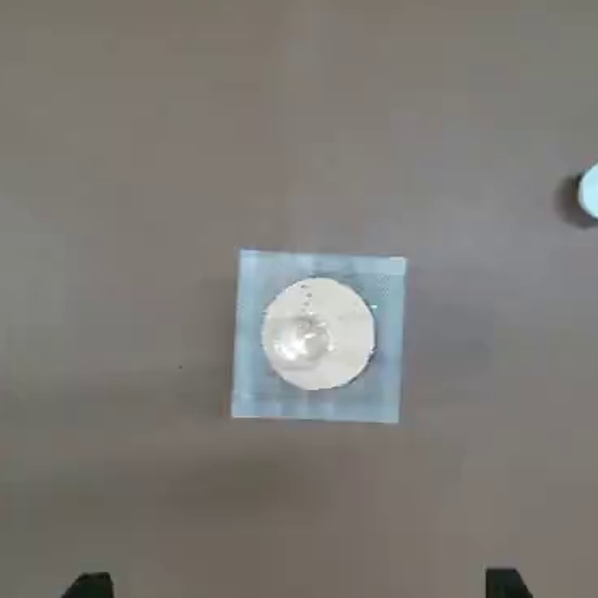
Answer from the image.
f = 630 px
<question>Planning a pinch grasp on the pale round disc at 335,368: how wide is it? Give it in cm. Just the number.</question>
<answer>8.3</answer>
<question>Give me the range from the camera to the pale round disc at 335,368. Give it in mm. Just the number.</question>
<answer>466</answer>
